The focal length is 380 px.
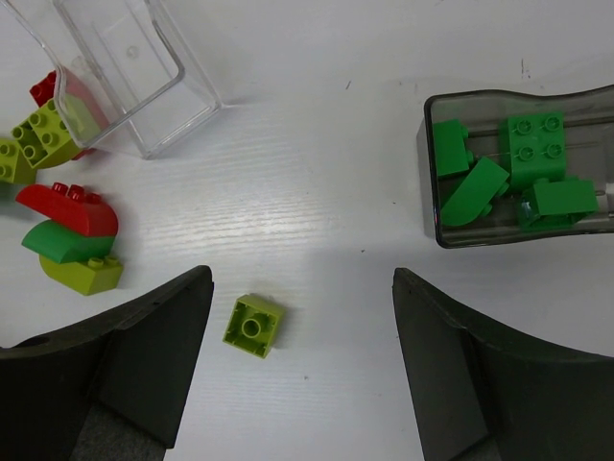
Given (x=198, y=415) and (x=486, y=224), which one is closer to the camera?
(x=486, y=224)

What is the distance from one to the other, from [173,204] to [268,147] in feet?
0.28

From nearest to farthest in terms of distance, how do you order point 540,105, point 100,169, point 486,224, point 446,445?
1. point 446,445
2. point 540,105
3. point 486,224
4. point 100,169

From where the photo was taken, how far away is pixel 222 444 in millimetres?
279

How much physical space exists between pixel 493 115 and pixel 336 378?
20.5 centimetres

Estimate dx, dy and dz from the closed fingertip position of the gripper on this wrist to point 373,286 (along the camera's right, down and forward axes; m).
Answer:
(0.046, 0.022, 0.114)

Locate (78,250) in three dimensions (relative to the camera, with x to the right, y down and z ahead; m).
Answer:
(-0.162, 0.015, 0.255)

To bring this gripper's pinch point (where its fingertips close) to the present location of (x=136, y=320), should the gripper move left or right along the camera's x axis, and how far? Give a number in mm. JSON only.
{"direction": "left", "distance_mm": 37}

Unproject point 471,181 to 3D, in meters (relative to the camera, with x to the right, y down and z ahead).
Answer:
(0.092, -0.027, 0.221)

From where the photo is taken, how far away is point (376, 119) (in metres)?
0.26

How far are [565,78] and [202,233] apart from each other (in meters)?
0.27

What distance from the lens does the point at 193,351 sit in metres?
0.13

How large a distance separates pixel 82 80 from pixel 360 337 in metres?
0.29

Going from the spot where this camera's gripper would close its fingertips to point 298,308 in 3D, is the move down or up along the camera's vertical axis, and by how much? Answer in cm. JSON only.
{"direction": "down", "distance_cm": 3.9}

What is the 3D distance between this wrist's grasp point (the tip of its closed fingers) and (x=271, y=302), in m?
0.13

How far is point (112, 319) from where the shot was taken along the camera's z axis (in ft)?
0.30

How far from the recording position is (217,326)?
0.915 ft

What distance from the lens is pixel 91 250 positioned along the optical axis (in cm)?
26.7

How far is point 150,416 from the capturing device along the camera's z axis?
0.10m

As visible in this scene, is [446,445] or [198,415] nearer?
[446,445]

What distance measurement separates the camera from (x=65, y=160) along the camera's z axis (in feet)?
0.89

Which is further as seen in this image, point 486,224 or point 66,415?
point 486,224

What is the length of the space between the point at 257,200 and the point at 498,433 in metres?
0.23

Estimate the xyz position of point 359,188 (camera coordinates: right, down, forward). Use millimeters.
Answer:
(31, -27, 264)

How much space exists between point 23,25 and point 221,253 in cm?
24.4

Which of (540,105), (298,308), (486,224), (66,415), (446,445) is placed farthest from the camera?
(298,308)

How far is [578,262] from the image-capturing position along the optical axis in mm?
245
